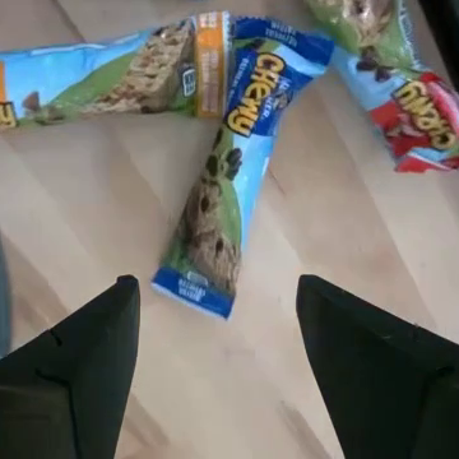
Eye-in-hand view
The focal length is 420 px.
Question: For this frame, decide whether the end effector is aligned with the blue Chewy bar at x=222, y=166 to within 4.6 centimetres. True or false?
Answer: True.

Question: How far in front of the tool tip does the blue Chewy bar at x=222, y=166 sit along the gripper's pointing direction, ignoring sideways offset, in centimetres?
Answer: 7.1 centimetres.

